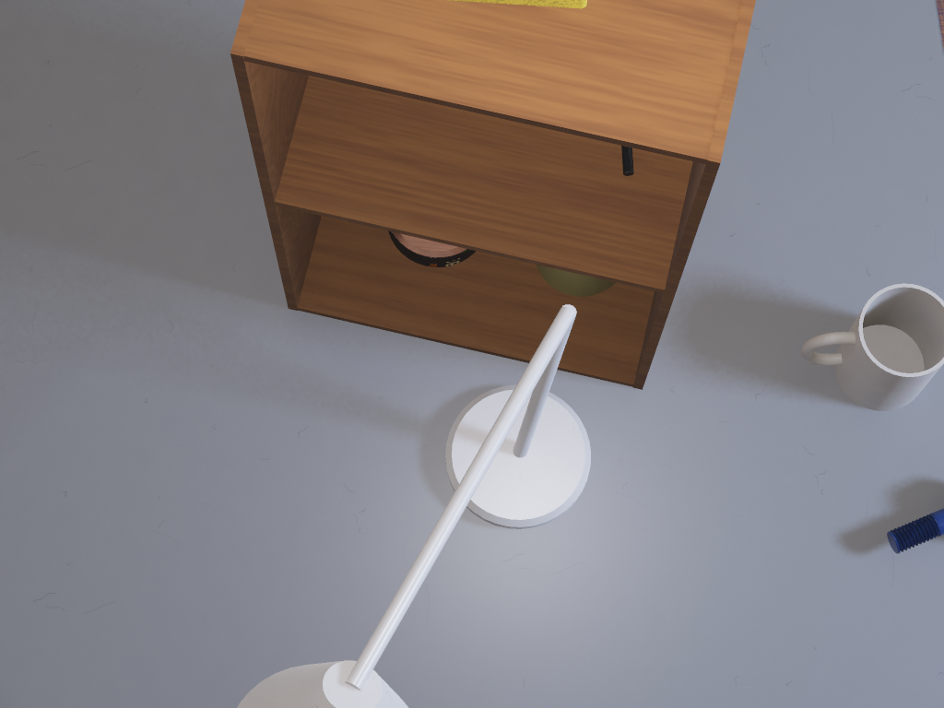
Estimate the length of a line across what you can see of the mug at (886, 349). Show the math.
True size ~ 8.1 cm
Opposite edges: (861, 312), (918, 394)
Size in the image = sqrt((918 - 861)**2 + (394 - 312)**2) = 100 px
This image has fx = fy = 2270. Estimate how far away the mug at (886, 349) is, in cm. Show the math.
Distance = focal length * true size / size in the image = 2270 * 8.1 / 100 = 183.9 cm
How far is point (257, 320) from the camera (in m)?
1.866
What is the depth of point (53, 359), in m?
1.855
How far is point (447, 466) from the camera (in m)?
1.822
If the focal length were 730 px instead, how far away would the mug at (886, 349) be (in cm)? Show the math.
Distance = focal length * true size / size in the image = 730 * 8.1 / 100 = 59.1 cm
